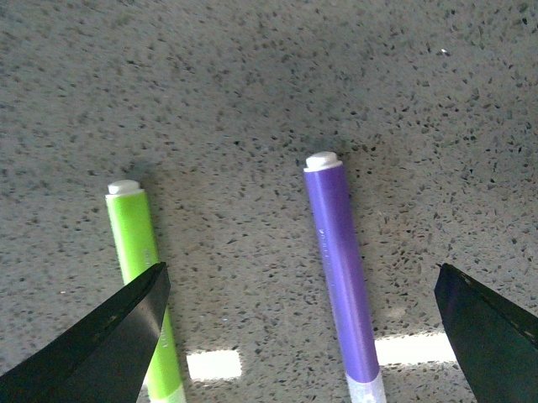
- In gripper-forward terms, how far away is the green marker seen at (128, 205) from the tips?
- Roughly 3.7 cm.
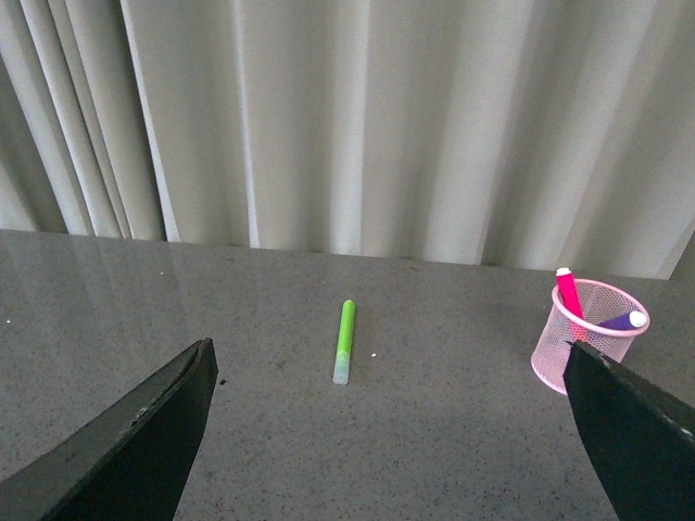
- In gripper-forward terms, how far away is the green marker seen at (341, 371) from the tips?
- Roughly 26.7 cm.
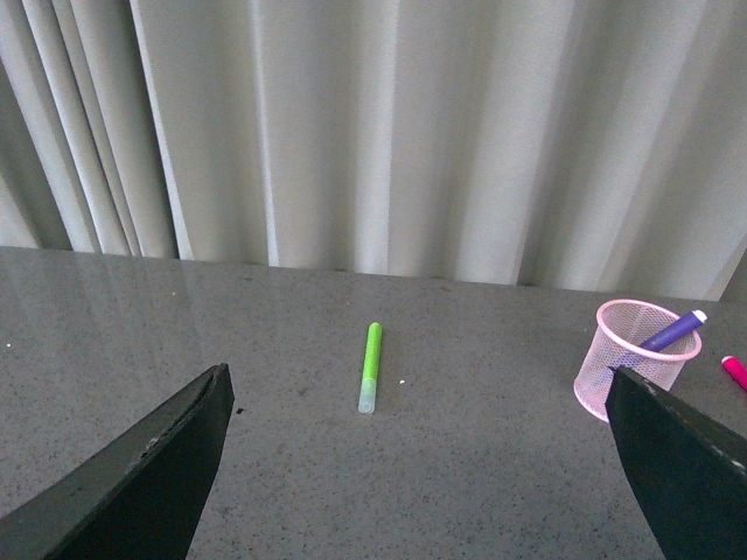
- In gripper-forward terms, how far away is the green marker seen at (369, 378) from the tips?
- Roughly 29.2 cm.
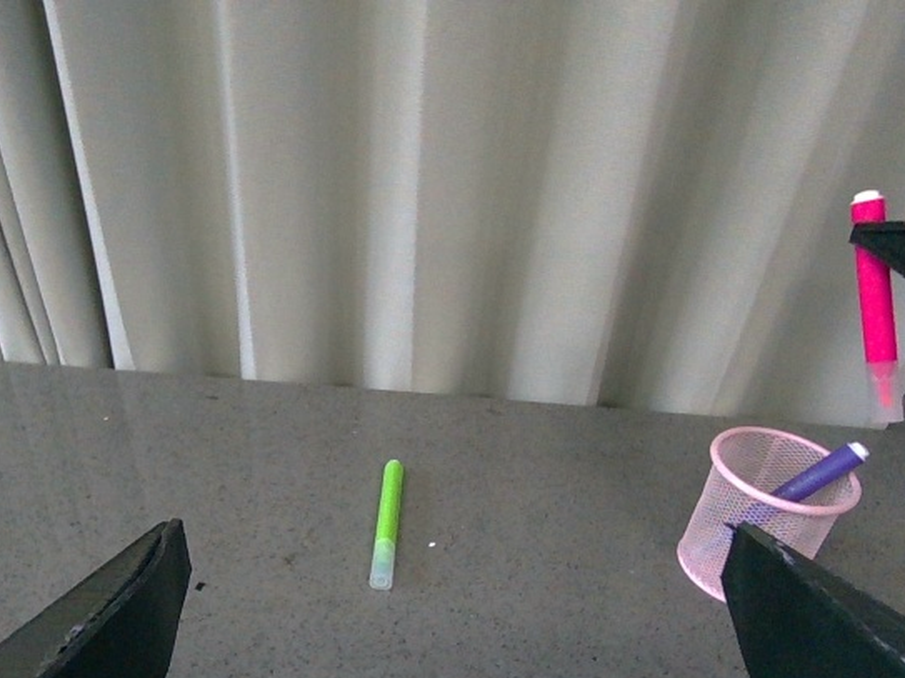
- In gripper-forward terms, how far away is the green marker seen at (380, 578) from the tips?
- Roughly 26.0 cm.
